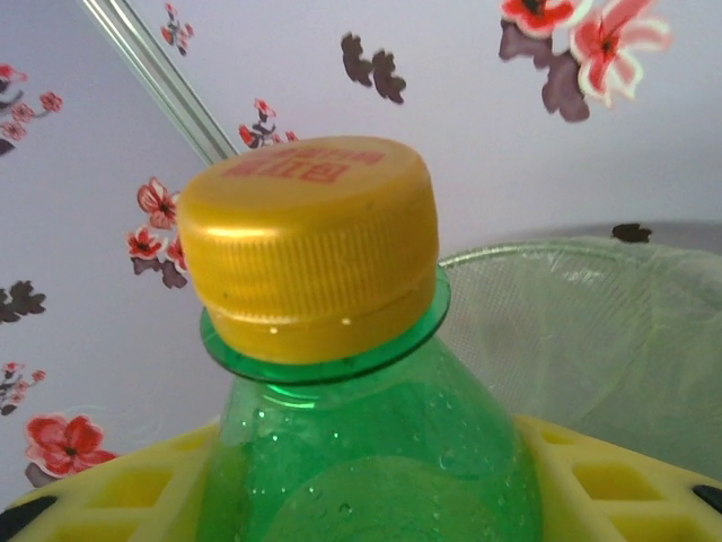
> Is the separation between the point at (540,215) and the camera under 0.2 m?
no
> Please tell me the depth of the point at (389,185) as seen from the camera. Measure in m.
Close to 0.058 m.
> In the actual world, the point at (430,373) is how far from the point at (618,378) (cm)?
My estimate is 23.2 cm.
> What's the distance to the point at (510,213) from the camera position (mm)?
The point at (510,213) sits about 352 mm away.
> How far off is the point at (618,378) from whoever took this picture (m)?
Depth: 0.252 m.
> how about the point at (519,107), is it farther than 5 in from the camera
yes
